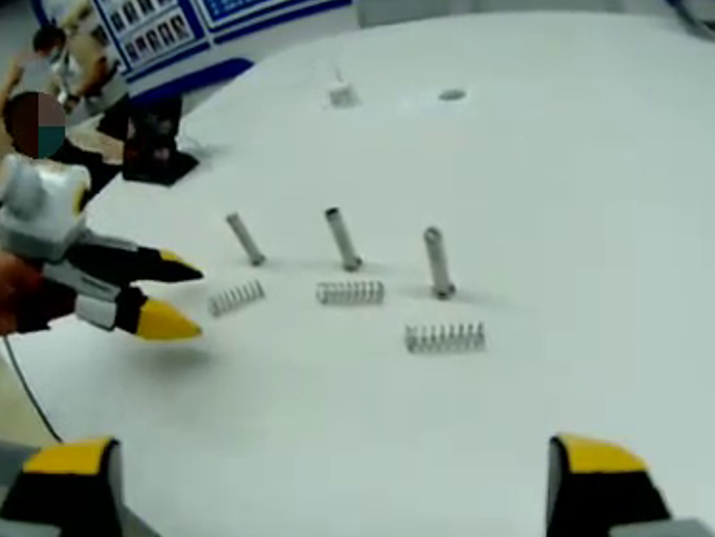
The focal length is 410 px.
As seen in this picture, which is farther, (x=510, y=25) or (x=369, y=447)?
(x=510, y=25)

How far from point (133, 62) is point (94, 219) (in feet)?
10.850

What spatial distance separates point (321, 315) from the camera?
0.310 metres

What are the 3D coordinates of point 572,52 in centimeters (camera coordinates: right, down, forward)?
(38.0, -36.9, 55.6)

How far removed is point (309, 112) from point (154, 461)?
22.07 inches

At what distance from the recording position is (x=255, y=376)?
28.3 centimetres

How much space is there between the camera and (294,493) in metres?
0.212

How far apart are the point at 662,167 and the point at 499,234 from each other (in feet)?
0.660

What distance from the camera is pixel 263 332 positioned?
0.313 meters

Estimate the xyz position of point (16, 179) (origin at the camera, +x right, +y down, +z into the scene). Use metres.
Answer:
(-0.234, -0.060, 0.199)

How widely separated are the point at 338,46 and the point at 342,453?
3.285 feet

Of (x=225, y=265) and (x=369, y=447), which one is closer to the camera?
(x=369, y=447)

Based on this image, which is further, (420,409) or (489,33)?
(489,33)

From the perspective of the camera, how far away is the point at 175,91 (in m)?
3.049

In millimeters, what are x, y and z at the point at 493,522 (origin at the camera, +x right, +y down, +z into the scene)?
(72, 131, 170)

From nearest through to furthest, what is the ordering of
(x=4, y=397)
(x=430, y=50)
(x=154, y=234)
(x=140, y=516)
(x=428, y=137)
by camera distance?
(x=140, y=516) < (x=428, y=137) < (x=154, y=234) < (x=430, y=50) < (x=4, y=397)

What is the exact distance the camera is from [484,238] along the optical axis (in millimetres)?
316

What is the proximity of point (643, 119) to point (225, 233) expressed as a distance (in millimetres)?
515

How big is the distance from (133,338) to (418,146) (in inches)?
14.75

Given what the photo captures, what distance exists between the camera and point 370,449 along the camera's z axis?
0.221 metres

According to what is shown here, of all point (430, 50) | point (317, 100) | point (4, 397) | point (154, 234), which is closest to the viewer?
point (154, 234)

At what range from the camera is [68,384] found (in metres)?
0.330

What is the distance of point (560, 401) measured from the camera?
8.10 inches
